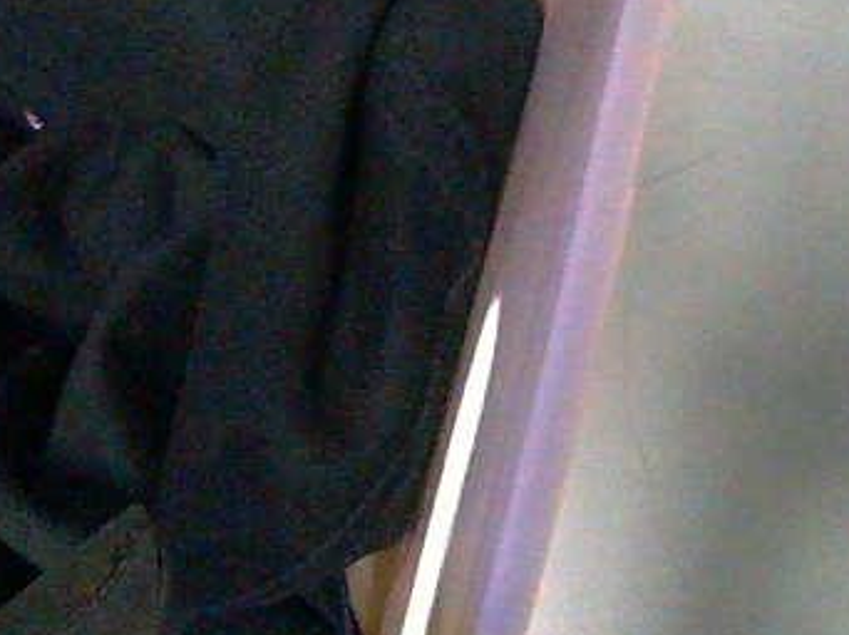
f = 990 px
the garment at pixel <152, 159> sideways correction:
Left: 8.0 cm.
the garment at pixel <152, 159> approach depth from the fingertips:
13.6 cm.
